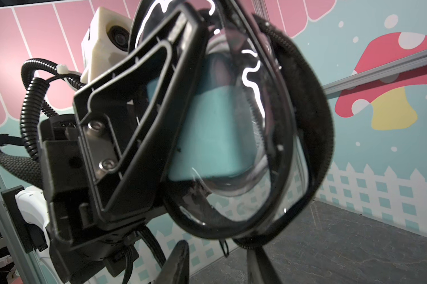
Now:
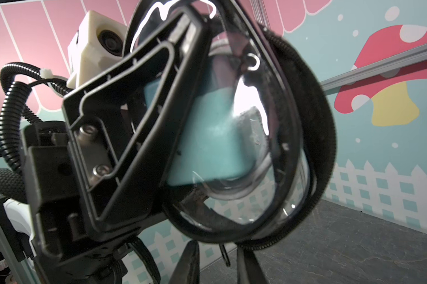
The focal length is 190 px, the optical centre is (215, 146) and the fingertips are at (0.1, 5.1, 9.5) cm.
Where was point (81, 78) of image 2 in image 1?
[92, 74]
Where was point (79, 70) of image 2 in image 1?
[91, 66]
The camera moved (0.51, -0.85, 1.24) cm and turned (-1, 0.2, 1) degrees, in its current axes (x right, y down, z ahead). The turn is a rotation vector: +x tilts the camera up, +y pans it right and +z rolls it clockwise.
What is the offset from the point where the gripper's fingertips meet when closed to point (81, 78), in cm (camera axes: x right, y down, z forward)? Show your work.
In image 1: (92, 74)
Lens distortion: small
With the camera's turn undone = (92, 74) rotated by (1, -0.2, -1) degrees = (89, 72)
Disparity in x = 89 - 81 = 8 px, too small to triangulate
Estimated depth ≈ 12.6 cm
Right of the camera ≈ -8.8 cm
Down from the camera ≈ -4.2 cm
From the fingertips = (right, down, depth) - fingertips = (-8.8, -4.2, 12.6) - (0.1, 5.1, 9.5) = (-8.9, -9.3, 3.1) cm
Between the fingers? no
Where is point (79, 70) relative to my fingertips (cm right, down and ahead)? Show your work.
In image 1: (91, 66)
Lens distortion: small
With the camera's turn undone = (91, 66) rotated by (1, -0.2, -1) degrees = (88, 64)
Disparity in x = 88 - 79 = 9 px, too small to triangulate
Estimated depth ≈ 12.6 cm
Right of the camera ≈ -9.0 cm
Down from the camera ≈ -4.7 cm
From the fingertips = (right, down, depth) - fingertips = (-9.0, -4.7, 12.6) - (0.1, 5.1, 9.5) = (-9.1, -9.8, 3.1) cm
Between the fingers? no
